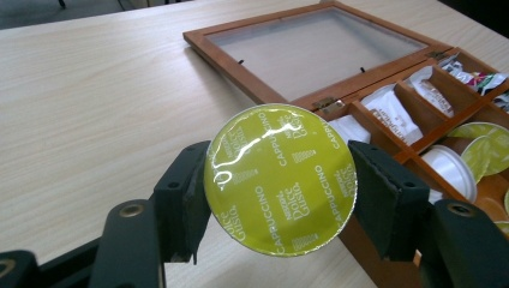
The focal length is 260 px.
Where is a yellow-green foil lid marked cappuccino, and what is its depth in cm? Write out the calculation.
Pixel: (280, 180)
Edges: (204, 180), (355, 180)
Size in the image = 355 - 204 = 151 px
Real size ≈ 5.0 cm
Depth = focal length * real size / size in the image = 260 * 5.0 / 151 = 8.6 cm
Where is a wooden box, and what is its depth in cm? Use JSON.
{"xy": [311, 57], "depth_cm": 32.5}
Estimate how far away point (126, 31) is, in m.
0.315
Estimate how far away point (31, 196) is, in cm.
18.5
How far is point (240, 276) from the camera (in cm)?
17.5
